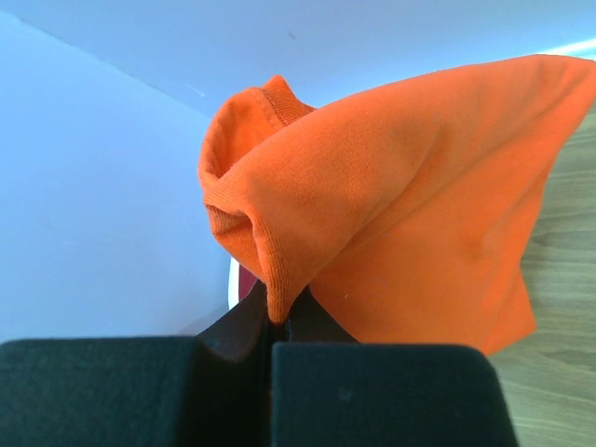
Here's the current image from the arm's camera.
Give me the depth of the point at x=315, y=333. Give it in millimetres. 80 mm
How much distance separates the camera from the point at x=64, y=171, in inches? 15.2 in
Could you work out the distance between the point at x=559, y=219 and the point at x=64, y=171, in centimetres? 47.9 cm
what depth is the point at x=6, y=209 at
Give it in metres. 0.345 m
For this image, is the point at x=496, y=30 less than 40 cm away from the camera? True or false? True
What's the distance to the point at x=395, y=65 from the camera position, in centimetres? 37.0 cm
